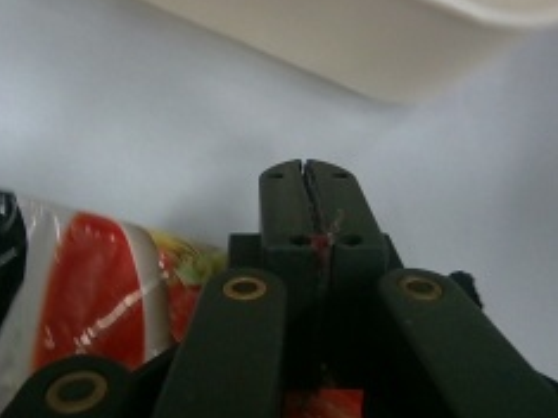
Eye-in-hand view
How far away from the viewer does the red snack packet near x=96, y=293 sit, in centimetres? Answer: 8.1 cm
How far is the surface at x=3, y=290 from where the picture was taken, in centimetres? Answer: 8.2 cm
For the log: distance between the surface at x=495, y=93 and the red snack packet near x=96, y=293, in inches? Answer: 4.9 in
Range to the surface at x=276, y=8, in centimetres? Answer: 10.7 cm
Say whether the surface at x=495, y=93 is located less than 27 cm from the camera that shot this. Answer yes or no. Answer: Yes
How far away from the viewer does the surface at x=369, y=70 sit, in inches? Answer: 4.7 in
